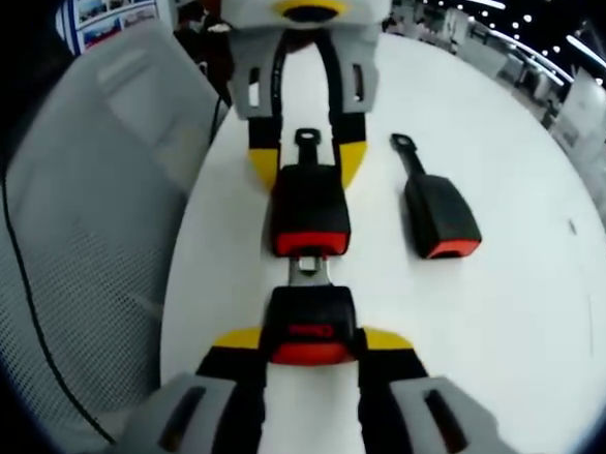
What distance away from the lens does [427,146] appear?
0.228m

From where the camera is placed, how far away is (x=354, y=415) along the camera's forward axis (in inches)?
3.80

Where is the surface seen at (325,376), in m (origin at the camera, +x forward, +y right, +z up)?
(0.113, 0.014, -0.093)

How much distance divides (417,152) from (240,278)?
22.9 centimetres

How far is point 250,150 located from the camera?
0.151 meters

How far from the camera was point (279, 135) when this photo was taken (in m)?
0.150

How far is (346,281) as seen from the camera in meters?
0.146

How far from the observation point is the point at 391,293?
0.140 metres

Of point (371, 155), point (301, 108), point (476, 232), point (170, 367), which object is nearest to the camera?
point (170, 367)

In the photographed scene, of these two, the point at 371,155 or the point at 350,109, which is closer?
the point at 350,109

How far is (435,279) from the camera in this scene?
0.470 ft

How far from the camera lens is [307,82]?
0.324 m

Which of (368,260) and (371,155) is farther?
(371,155)

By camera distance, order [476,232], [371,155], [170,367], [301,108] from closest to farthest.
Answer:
1. [170,367]
2. [476,232]
3. [371,155]
4. [301,108]

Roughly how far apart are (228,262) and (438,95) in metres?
0.495

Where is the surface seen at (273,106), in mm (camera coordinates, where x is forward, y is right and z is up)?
(133, -20, 83)

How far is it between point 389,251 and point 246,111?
0.146 m

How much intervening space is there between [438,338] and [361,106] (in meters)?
0.172

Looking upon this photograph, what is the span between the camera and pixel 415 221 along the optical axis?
16.1 centimetres

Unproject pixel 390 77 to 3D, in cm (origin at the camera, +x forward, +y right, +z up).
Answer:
(36.5, 18.8, 32.7)

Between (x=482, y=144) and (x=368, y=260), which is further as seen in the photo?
(x=482, y=144)

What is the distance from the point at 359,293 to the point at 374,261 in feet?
0.090

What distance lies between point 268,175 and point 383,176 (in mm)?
110
